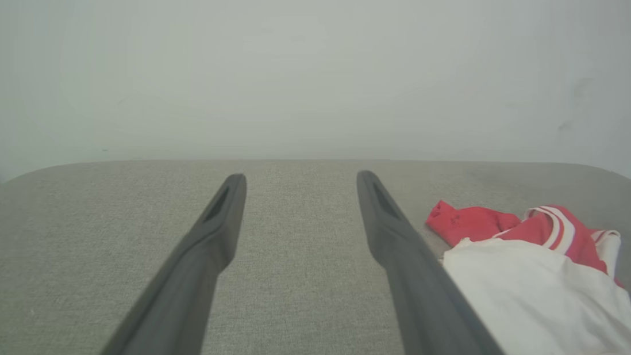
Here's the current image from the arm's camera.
Query: camera to pixel <203, 52> distance pls
Report lengths in cm.
Result: roughly 50.4 centimetres
Query: Pixel <524, 44> — depth? Report lengths in cm.
Result: roughly 57.3 centimetres
Query: i need the depth for pixel <184, 254>
Report lengths in cm.
Result: roughly 7.1 centimetres
